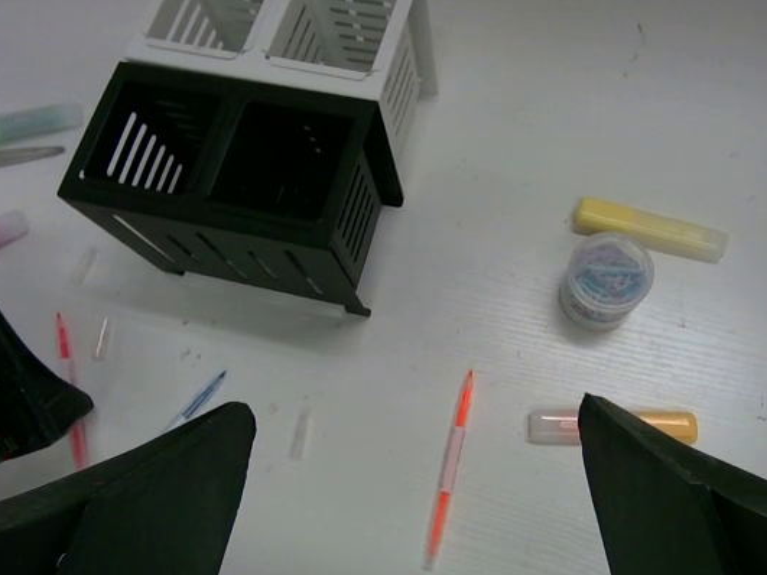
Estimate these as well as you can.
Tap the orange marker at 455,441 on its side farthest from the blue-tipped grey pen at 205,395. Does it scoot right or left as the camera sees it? left
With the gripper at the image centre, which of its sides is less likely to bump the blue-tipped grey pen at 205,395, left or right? right
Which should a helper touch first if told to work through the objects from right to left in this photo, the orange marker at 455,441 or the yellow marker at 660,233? the yellow marker
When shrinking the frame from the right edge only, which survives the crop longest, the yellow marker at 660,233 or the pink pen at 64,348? the pink pen
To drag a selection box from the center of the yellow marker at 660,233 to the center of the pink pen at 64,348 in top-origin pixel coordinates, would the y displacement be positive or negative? positive
